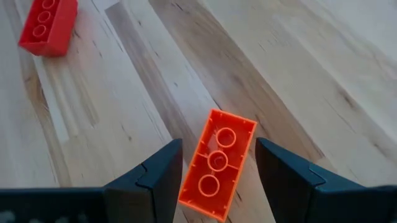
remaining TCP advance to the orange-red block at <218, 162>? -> The orange-red block at <218, 162>: 0.6 in.
